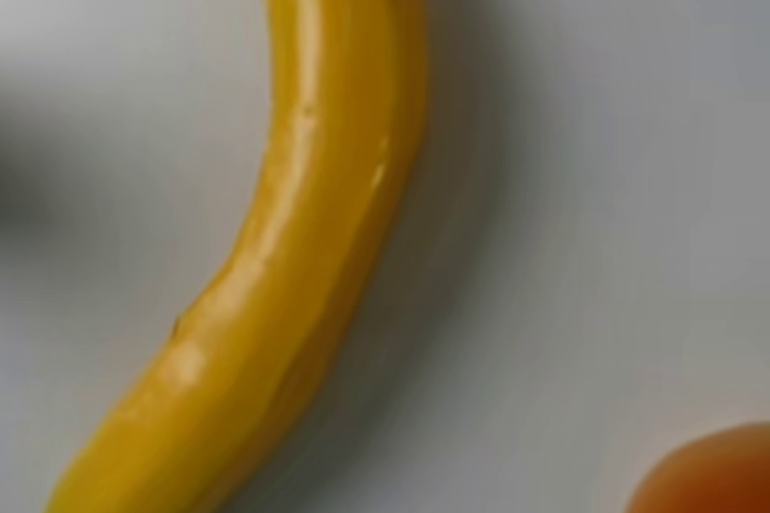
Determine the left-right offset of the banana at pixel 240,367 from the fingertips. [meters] 0.023 m left
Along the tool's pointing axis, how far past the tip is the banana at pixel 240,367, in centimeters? 9.1 cm
